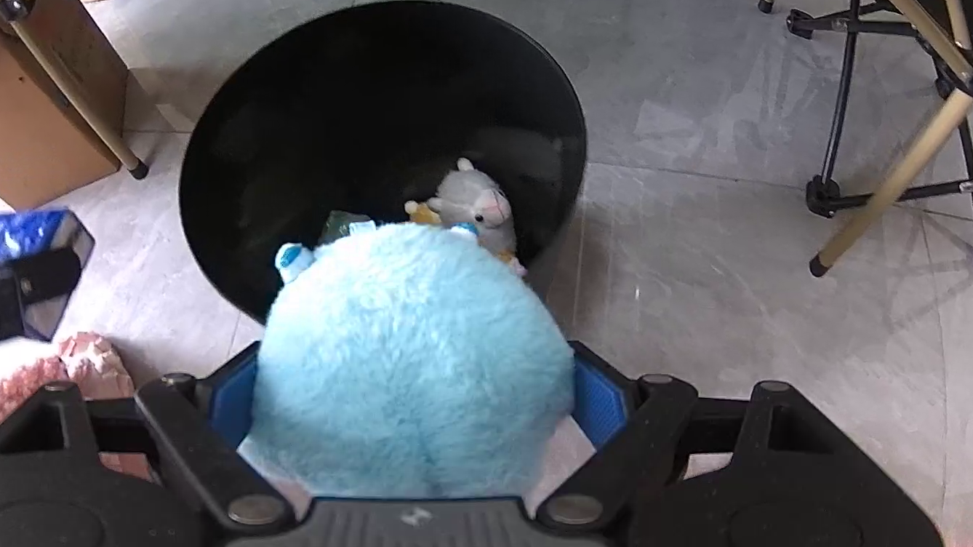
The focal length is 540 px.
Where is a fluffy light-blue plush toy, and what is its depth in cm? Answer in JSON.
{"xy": [414, 353], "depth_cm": 10.8}
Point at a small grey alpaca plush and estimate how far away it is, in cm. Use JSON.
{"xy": [475, 208], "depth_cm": 42.0}
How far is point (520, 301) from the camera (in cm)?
12.1
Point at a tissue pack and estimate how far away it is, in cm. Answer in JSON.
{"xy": [25, 237], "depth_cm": 15.7}
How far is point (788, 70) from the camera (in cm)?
59.7
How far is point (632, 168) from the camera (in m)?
0.560
